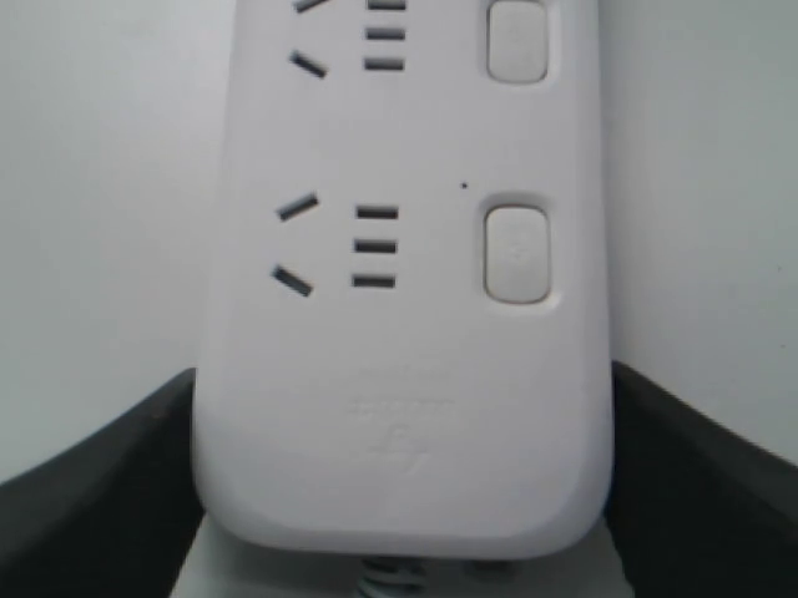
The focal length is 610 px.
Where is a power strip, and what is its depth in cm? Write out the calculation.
Pixel: (399, 375)
Opposite edges: (216, 280), (606, 280)
Apparent size = 606 − 216 = 390 px
True size ≈ 6.5 cm
Depth = focal length × true size / apparent size = 610 × 6.5 / 390 = 10.2 cm
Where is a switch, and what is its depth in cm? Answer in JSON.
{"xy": [518, 256], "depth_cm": 10.2}
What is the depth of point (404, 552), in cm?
9.2
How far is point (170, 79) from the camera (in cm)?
15.1
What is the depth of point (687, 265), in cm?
13.7
